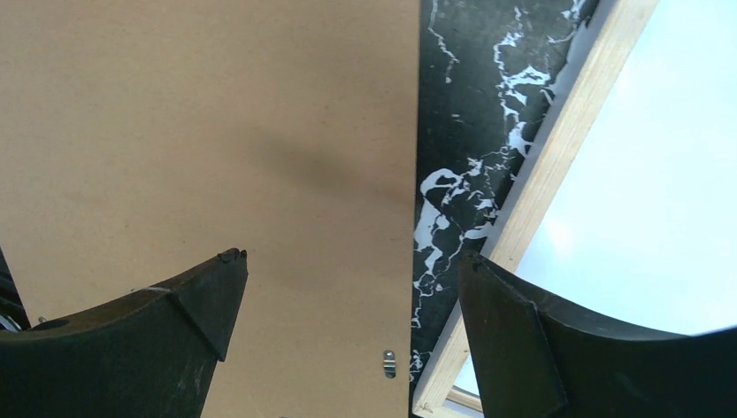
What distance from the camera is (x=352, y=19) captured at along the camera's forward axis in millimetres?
188

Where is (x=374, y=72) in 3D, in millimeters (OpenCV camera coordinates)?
(3, -69, 195)

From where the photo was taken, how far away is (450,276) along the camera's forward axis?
0.229 meters

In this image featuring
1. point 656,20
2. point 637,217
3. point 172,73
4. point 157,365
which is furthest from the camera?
point 172,73

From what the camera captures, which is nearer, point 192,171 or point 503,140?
point 503,140

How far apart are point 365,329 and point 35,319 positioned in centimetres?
27.2

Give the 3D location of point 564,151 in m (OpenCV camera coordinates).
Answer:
(0.089, -0.026, 0.174)

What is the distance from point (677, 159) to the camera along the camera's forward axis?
7.18 inches

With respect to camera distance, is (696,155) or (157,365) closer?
(157,365)

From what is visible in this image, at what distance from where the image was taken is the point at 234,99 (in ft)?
0.705

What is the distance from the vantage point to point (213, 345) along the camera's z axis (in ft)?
0.381

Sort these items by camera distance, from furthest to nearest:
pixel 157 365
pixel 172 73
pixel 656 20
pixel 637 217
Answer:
pixel 172 73 → pixel 637 217 → pixel 656 20 → pixel 157 365

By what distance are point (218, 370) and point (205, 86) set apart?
0.669ft

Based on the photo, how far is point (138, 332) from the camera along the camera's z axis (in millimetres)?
79

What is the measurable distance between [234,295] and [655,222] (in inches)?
8.08

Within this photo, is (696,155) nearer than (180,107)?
Yes

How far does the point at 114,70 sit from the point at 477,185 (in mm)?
218

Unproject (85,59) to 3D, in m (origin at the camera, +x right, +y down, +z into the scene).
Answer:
(-0.166, -0.087, 0.224)

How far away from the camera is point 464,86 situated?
18.9 centimetres

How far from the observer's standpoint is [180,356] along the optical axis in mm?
96

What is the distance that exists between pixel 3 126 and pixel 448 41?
11.35 inches

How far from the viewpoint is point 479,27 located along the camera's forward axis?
0.587 feet

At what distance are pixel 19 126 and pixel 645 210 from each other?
0.378 metres
